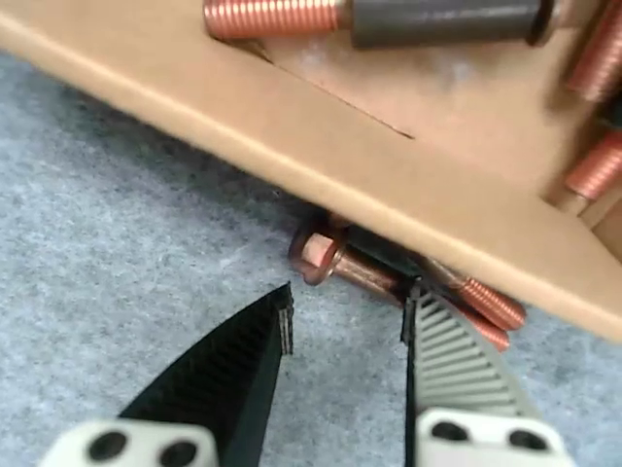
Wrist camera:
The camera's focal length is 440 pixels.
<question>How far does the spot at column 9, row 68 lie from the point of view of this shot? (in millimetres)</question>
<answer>~95 millimeters.</answer>
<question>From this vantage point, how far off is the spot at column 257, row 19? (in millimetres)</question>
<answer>~79 millimeters.</answer>
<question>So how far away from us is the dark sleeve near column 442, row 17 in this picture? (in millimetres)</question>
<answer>~75 millimeters.</answer>
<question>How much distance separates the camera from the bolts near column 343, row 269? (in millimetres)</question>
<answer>~109 millimeters.</answer>
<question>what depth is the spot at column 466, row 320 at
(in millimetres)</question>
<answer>~103 millimeters.</answer>
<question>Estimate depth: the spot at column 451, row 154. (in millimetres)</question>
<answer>~95 millimeters.</answer>
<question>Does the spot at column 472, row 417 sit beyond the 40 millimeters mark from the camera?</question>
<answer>Yes.</answer>
